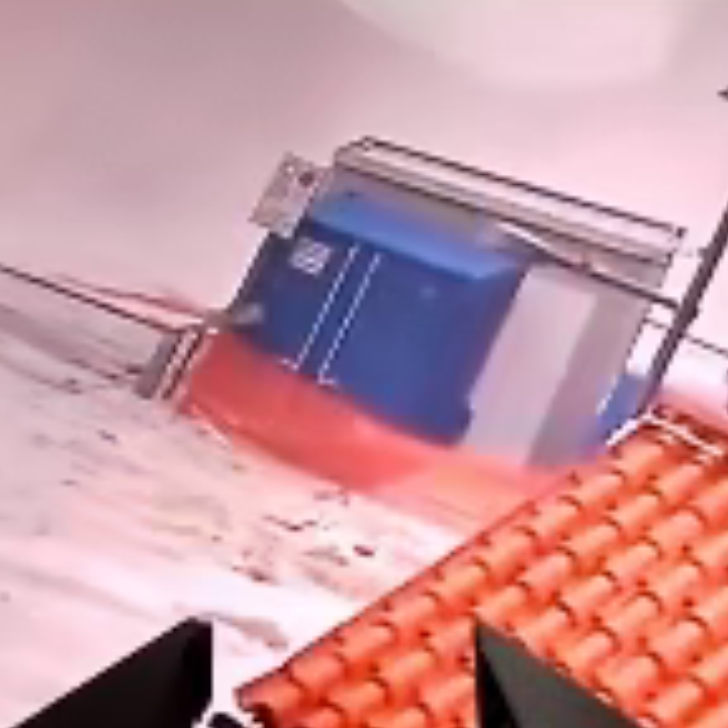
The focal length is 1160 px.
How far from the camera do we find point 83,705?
126 millimetres

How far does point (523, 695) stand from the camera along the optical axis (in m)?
0.137

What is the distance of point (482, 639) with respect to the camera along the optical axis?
0.158 metres

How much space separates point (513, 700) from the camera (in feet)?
0.447
